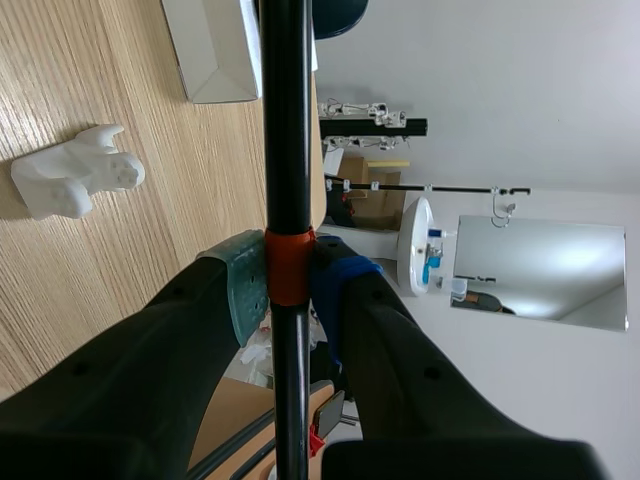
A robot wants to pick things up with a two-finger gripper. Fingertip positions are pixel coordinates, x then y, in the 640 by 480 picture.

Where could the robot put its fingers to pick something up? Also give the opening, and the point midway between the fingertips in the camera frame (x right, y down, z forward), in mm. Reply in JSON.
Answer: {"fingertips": [[68, 128], [120, 213]], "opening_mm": 67, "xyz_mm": [-156, -43, 263]}

